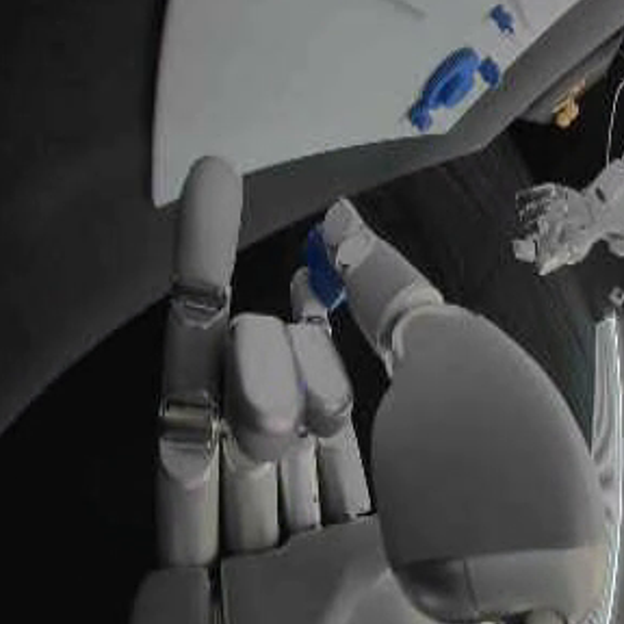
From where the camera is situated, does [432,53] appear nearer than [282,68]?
No

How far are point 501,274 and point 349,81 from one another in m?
1.473

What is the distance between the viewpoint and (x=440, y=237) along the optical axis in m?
1.123

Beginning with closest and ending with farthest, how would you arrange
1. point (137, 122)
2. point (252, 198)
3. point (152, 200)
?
point (137, 122) → point (152, 200) → point (252, 198)

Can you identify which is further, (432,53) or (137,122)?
(432,53)

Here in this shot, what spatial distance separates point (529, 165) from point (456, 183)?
1.552 meters

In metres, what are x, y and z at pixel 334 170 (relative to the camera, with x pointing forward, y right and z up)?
(0.281, 0.020, 0.113)

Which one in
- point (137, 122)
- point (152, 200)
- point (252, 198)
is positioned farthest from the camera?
point (252, 198)

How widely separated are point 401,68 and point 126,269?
0.219 m

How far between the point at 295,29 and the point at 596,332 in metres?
3.335

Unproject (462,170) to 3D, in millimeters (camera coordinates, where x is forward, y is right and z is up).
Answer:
(1428, 804, 656)

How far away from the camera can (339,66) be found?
0.150m

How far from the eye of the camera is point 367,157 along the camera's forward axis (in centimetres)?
30.1

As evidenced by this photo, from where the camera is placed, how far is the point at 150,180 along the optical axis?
0.471ft

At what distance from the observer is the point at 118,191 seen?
0.430ft

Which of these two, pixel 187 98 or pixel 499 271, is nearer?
pixel 187 98

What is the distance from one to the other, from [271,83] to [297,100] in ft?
0.089

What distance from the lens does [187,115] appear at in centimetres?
12.0

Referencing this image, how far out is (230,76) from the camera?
117 mm

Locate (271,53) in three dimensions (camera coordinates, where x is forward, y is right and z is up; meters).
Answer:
(0.118, -0.022, 0.094)

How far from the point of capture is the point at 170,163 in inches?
5.31

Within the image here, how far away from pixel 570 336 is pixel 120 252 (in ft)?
8.221

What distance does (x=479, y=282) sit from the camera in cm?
116.9
